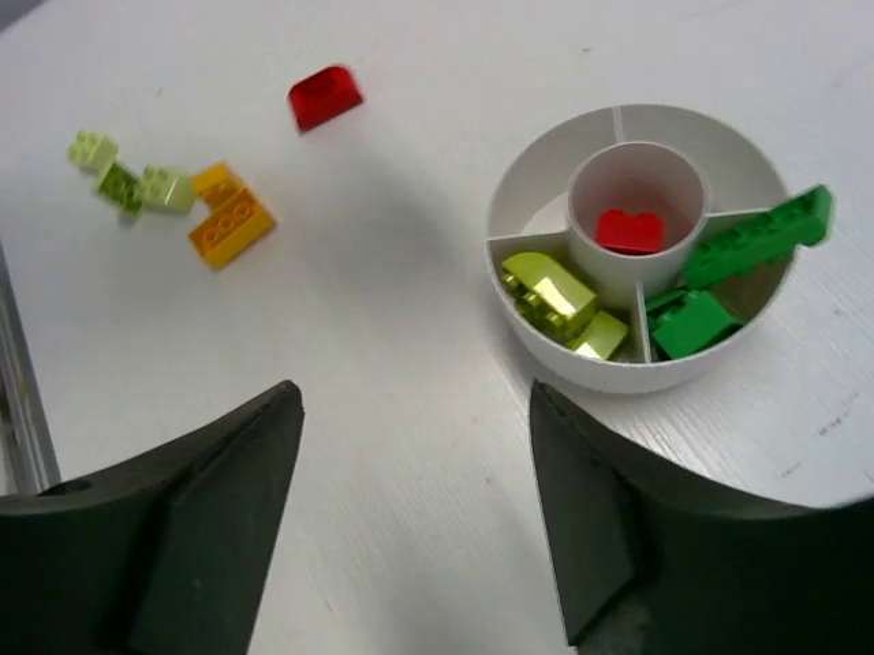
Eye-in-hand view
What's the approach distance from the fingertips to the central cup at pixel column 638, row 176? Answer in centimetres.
roughly 14.8 cm

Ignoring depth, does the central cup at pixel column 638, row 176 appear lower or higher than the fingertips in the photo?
higher

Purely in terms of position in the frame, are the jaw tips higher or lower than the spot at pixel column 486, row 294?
lower

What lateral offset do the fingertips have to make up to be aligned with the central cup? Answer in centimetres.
right: 10.6 cm

